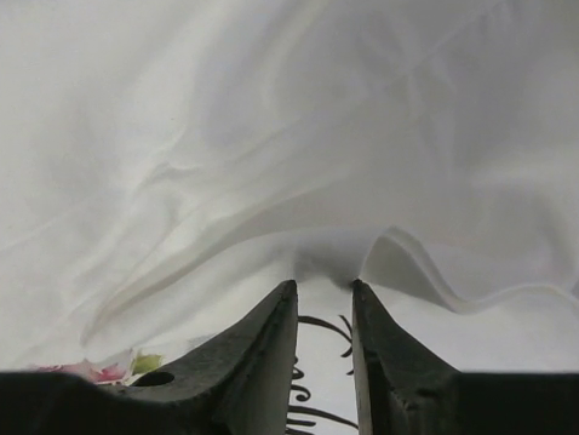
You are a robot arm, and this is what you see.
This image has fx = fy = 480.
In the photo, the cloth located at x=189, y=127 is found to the left of the gripper.
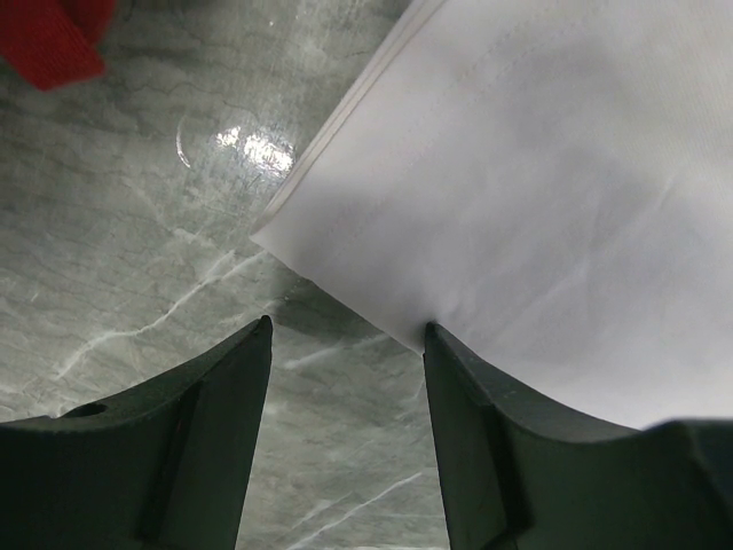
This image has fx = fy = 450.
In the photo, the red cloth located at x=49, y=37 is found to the left of the gripper.
